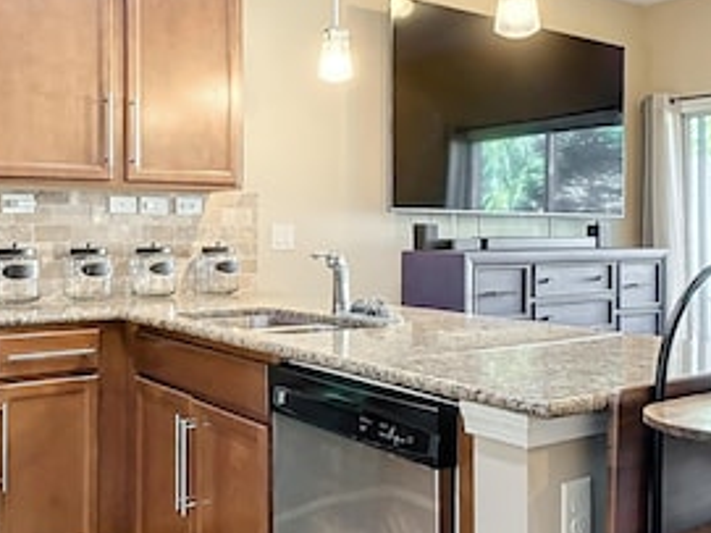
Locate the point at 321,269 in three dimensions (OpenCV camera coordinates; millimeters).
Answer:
(-167, 6, 4126)

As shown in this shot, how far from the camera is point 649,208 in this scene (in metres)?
5.53

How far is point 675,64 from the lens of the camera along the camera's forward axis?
5487 mm

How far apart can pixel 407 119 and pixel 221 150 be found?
3.83 ft

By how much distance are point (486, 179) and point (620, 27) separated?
183 centimetres

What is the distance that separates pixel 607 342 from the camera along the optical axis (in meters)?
2.20

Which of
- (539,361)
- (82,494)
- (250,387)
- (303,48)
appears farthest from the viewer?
(303,48)

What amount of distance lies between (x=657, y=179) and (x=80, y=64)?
3790 mm

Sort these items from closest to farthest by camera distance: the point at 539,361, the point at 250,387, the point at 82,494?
1. the point at 539,361
2. the point at 250,387
3. the point at 82,494

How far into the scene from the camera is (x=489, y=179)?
452cm

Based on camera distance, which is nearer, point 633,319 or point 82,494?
point 82,494

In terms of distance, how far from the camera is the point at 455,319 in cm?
278

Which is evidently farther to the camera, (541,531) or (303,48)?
(303,48)

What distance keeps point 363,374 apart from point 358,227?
246cm

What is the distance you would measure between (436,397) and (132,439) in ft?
5.40

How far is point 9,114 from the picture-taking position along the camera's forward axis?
2943 millimetres

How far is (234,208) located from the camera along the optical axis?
382 cm

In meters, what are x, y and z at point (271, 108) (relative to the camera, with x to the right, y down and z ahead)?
(-0.39, -0.74, 3.92)

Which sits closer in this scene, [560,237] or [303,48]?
[303,48]

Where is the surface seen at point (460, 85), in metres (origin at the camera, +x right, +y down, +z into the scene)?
(0.54, -0.95, 4.37)

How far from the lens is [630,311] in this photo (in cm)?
471

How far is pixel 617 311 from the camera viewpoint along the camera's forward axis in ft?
15.2

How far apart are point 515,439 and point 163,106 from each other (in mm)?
2292
